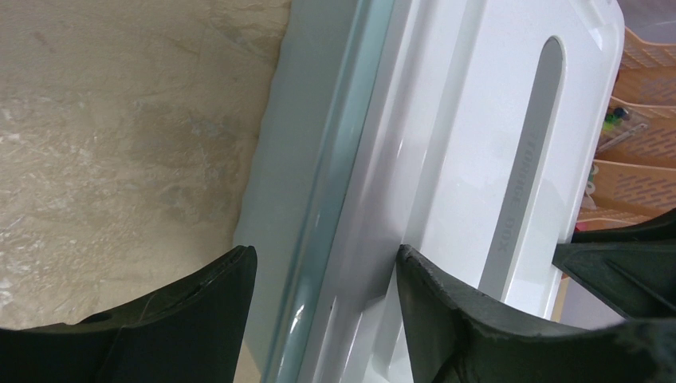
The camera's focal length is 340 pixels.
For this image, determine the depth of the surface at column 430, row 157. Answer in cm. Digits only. 14.4
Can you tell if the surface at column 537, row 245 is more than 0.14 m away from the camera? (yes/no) yes
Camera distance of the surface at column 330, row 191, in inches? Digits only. 5.1
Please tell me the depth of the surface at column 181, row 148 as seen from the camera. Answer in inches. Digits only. 9.2
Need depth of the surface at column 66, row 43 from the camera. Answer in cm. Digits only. 18.9
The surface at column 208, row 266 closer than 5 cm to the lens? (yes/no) no
